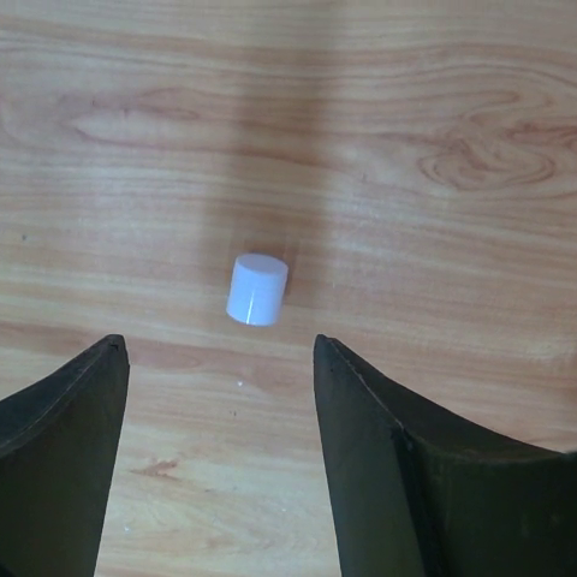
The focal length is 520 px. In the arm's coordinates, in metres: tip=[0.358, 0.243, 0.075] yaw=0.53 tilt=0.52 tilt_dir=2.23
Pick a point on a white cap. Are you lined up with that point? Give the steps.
White cap: at (257, 273)
Going straight down, the gripper lands at: (217, 277)
Gap right in the image ≈ 0.016 m
Gap up in the image ≈ 0.008 m
Image right, in the arm's axes = (cos(yaw), sin(yaw)) = (cos(0.53), sin(0.53)) = (0.863, 0.506)
Image up, in the arm's axes = (-sin(yaw), cos(yaw)) = (-0.506, 0.863)
Move = gap right × image right + gap up × image up = 0.016 × (0.863, 0.506) + 0.008 × (-0.506, 0.863) = (0.010, 0.015) m
New position = tip + move = (0.358, 0.243) + (0.010, 0.015) = (0.368, 0.258) m
Distance to move = √(0.010² + 0.015²) = 0.018 m
Lined up (within 0.02 m)? 0.018 < 0.02, so yes
